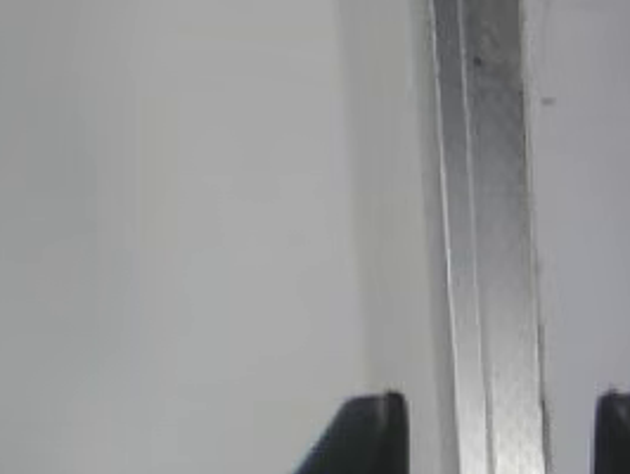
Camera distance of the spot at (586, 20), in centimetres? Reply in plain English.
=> Measured from the camera, the spot at (586, 20) is 21.6 centimetres away.
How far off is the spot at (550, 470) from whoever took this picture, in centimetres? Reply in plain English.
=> From the viewpoint of this photo, the spot at (550, 470) is 24.3 centimetres away.
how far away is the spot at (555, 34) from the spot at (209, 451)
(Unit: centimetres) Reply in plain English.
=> The spot at (209, 451) and the spot at (555, 34) are 10.9 centimetres apart.
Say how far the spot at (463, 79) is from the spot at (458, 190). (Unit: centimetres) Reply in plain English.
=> The Euclidean distance from the spot at (463, 79) to the spot at (458, 190) measures 2.2 centimetres.
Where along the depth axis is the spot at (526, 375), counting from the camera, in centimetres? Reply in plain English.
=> The spot at (526, 375) appears at a camera distance of 23.7 centimetres.
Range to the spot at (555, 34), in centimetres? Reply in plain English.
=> Measured from the camera, the spot at (555, 34) is 21.7 centimetres away.
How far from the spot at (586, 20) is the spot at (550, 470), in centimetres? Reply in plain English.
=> The estimated distance from the spot at (586, 20) to the spot at (550, 470) is 9.4 centimetres.
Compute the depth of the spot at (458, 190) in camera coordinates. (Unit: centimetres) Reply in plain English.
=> The distance between the lens and the spot at (458, 190) is 22.6 centimetres.
